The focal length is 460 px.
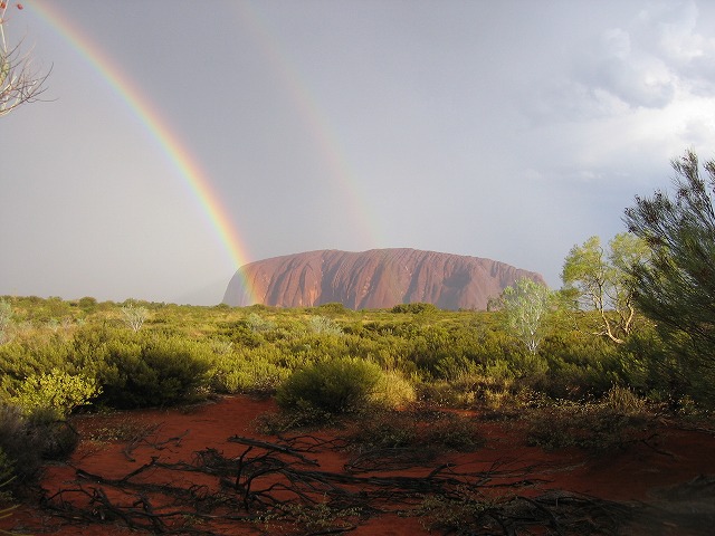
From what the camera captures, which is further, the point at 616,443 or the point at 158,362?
the point at 158,362

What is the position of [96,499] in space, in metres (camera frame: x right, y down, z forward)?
(-2.19, 1.94, 3.82)

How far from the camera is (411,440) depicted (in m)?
6.15

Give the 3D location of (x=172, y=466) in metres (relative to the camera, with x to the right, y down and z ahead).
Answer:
(-2.08, 2.23, 5.12)

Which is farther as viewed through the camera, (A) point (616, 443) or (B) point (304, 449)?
(B) point (304, 449)

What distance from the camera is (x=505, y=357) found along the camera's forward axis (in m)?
11.1

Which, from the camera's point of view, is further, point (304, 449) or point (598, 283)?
point (598, 283)

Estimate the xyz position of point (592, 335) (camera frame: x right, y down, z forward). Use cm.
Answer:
(615, 177, 1193)

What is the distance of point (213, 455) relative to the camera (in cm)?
544

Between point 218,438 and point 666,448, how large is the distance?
5.74 m

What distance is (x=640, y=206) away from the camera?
4.66 m

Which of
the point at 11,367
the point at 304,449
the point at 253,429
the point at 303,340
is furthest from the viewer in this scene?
the point at 303,340

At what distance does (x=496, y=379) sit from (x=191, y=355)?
6374 mm

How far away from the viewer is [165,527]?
3361 millimetres

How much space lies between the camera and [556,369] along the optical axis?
970 centimetres

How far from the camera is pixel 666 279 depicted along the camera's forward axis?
14.7 ft

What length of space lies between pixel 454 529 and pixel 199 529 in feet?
6.12

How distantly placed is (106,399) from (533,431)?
7.49m

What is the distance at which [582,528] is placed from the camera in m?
3.03

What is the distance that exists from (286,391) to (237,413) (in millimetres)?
1081

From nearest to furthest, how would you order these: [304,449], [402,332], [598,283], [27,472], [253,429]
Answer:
1. [27,472]
2. [304,449]
3. [253,429]
4. [598,283]
5. [402,332]

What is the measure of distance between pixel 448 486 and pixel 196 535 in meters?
2.29

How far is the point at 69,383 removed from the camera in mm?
7711
